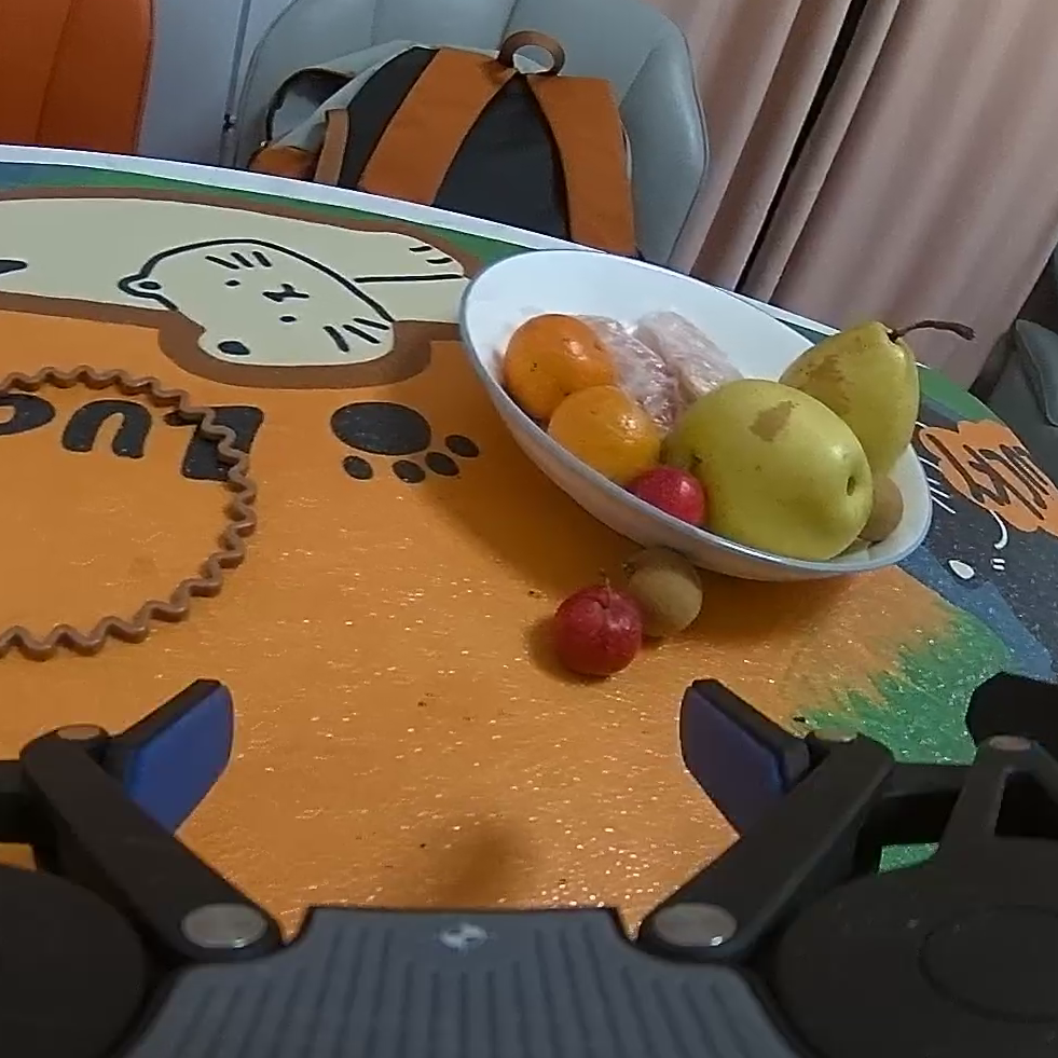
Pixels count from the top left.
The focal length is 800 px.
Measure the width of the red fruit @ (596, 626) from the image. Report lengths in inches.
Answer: About 1.0 inches across.
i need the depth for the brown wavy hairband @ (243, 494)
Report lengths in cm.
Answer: Its depth is about 24.2 centimetres.
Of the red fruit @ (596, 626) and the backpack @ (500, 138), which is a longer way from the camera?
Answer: The backpack, I'd say.
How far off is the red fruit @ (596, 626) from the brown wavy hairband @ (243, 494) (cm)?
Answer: Just about 11.4 centimetres.
